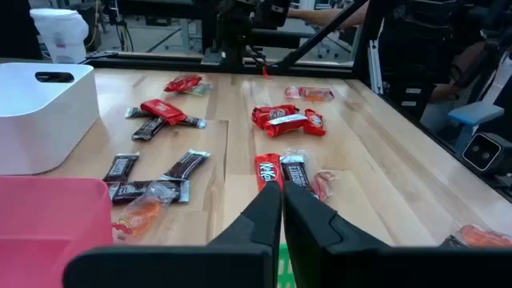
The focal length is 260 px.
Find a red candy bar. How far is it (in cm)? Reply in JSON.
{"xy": [267, 165], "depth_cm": 33.5}
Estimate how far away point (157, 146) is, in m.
0.38
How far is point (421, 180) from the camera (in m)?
0.35
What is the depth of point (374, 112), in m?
0.54
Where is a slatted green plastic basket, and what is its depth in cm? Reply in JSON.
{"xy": [285, 272], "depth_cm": 22.4}
